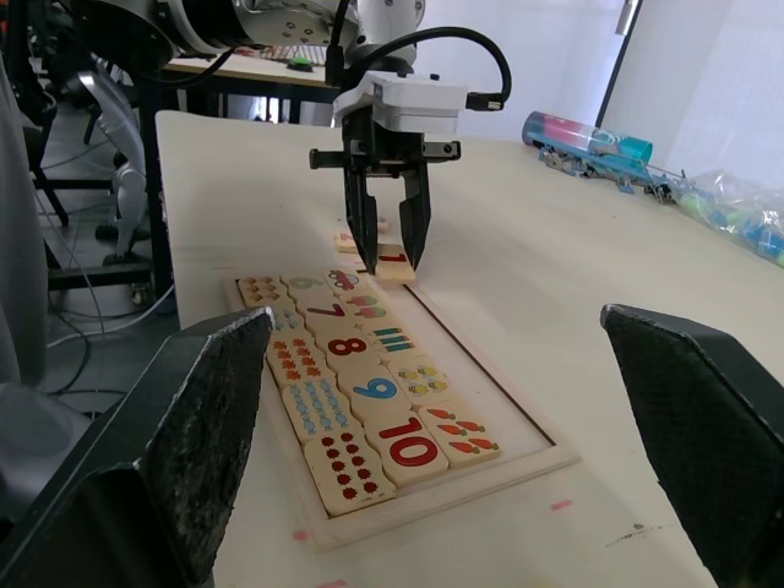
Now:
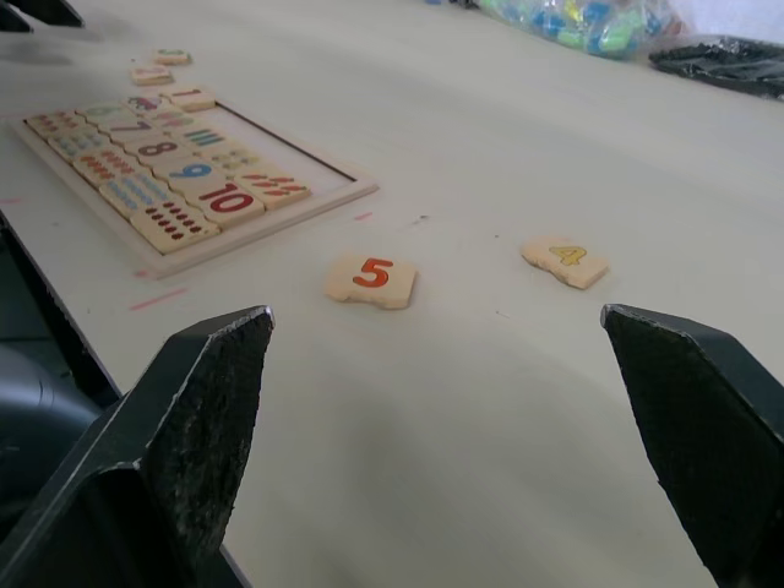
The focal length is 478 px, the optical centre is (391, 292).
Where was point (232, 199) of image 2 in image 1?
[414, 444]
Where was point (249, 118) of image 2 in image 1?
[439, 318]
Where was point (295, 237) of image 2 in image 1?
[479, 523]
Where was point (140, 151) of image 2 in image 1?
[329, 346]
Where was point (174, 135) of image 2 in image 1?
[365, 330]
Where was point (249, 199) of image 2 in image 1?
[432, 449]
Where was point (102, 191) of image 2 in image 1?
[284, 397]
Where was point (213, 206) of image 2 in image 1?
[393, 451]
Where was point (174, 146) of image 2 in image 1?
[363, 346]
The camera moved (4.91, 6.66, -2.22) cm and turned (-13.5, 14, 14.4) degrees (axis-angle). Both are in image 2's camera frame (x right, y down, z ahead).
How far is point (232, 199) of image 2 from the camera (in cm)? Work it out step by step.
Match in image 1: (414, 444)
Lens distortion: small
Corrected for the turn = (414, 444) rotated by (13.5, -14, -14.4) degrees = (321, 333)
Disparity in y = 333 - 199 = 134 px
Pixels from centre = 333 - 292 = 41 px
Depth = (focal length * move down - pixels from centre * move ahead) / disparity = (478 * 6.66 - 41 * (-2.22)) / 134 = (3183.48 - (-91.02)) / 134 = 3274.5 / 134 = 24.4 cm
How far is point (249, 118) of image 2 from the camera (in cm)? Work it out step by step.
Match in image 1: (439, 318)
Lens distortion: small
Corrected for the turn = (439, 318) rotated by (13.5, -14, -14.4) degrees = (313, 207)
Disparity in y = 207 - 118 = 89 px
Pixels from centre = 207 - 292 = -85 px
Depth = (focal length * move down - pixels from centre * move ahead) / disparity = (478 * 6.66 - (-85) * (-2.22)) / 89 = (3183.48 - 188.7) / 89 = 2994.78 / 89 = 33.6 cm
